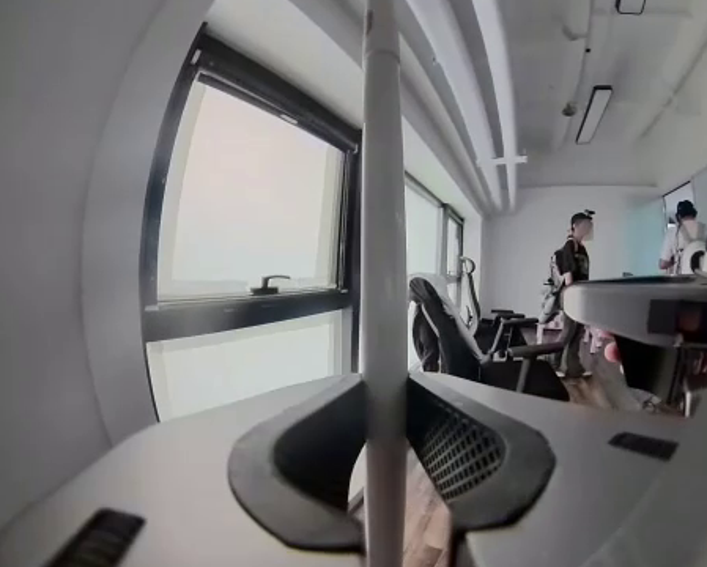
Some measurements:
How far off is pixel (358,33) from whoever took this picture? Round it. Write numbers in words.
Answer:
Twenty-four inches.
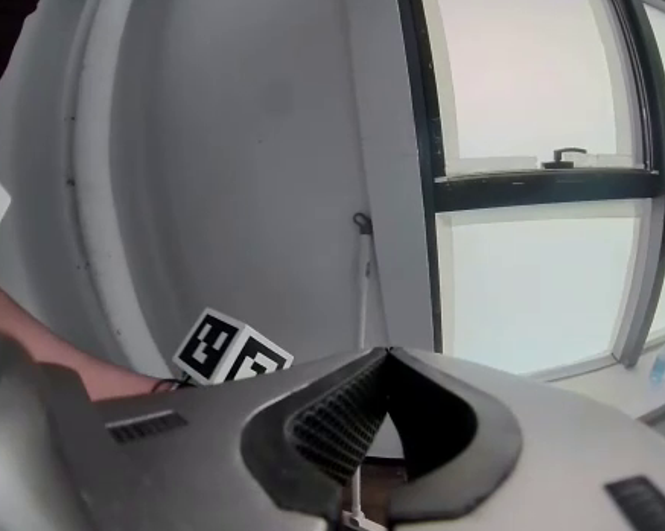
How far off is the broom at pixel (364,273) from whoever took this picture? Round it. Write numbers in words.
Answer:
Seventeen inches.
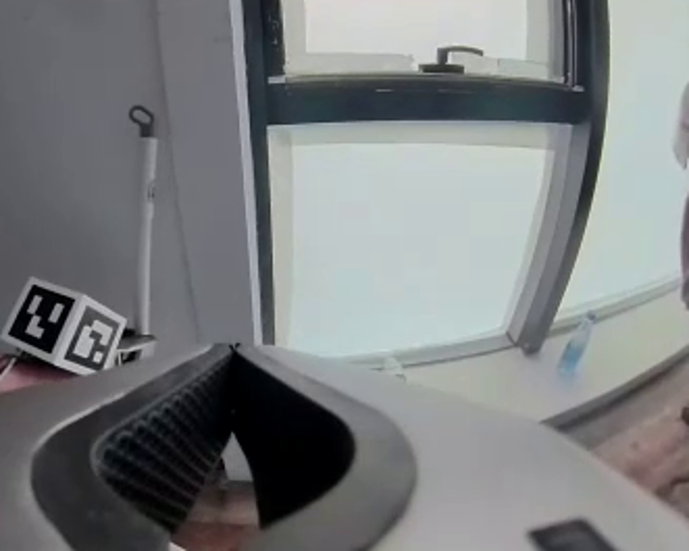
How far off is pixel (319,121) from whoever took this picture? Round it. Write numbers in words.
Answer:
Twenty-four inches.
